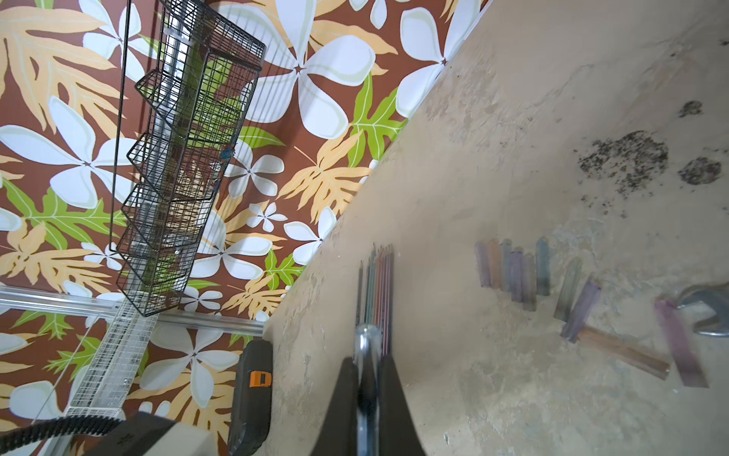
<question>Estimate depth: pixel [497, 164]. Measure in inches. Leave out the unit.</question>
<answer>12.4</answer>
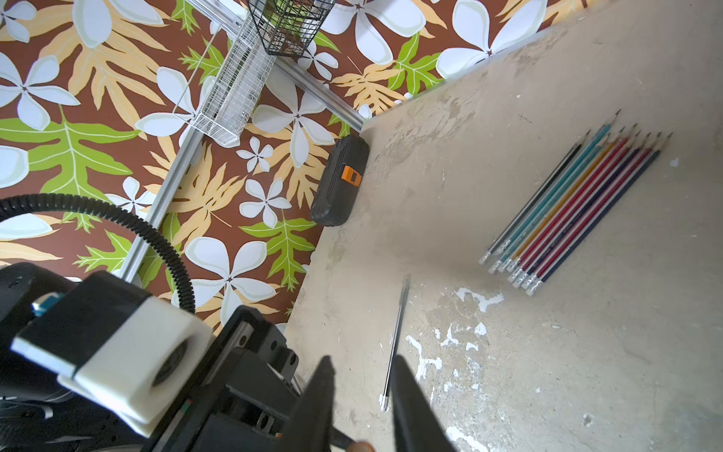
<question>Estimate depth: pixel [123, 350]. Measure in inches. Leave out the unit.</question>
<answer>3.5</answer>
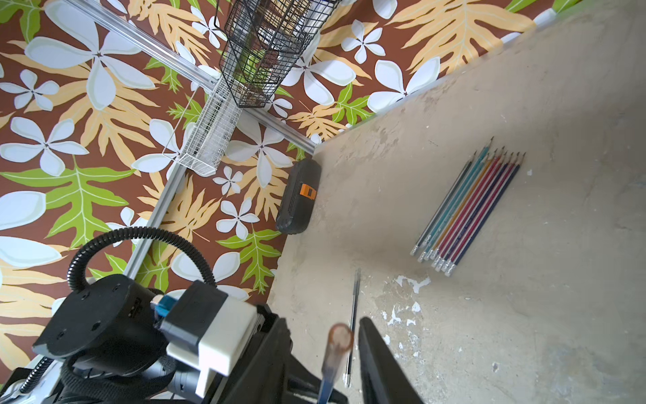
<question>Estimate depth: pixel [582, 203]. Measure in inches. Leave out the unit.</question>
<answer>9.6</answer>
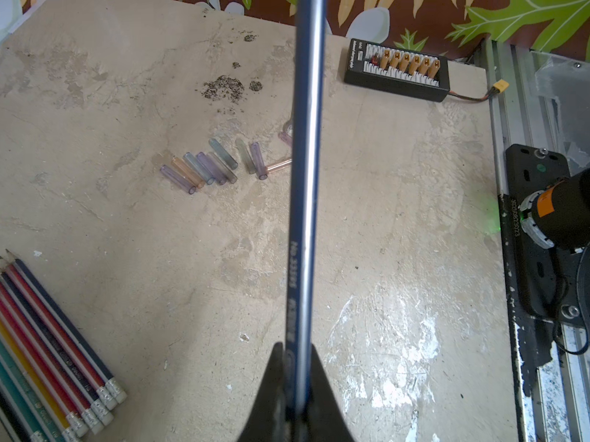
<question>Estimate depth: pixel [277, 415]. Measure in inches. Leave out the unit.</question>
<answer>2.6</answer>
